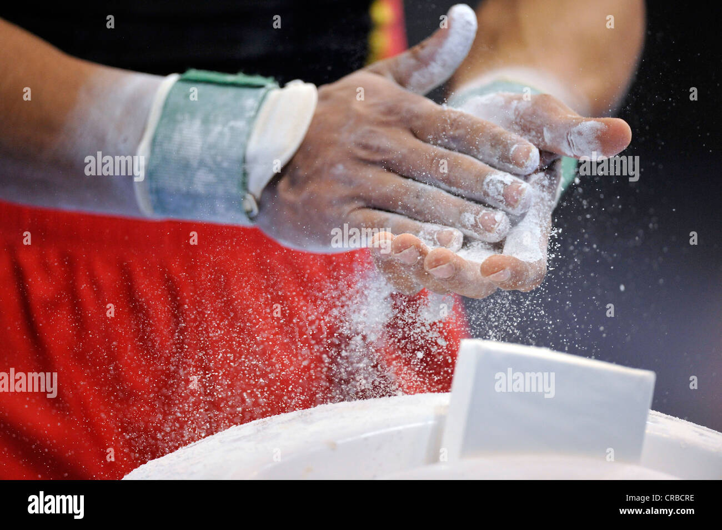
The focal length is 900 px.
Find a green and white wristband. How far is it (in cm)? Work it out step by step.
Position in the image: (219, 144)
Opposite edges: (138, 202), (307, 83)
Size in the image = sqrt((307 - 138)^2 + (202 - 83)^2) = 207 px
True size: about 9.9 cm
Distance from the camera = focal length * true size / size in the image = 900 * 9.9 / 207 = 43.0 cm
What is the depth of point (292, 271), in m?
0.486
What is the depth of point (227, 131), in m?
0.426
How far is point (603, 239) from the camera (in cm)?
48.6
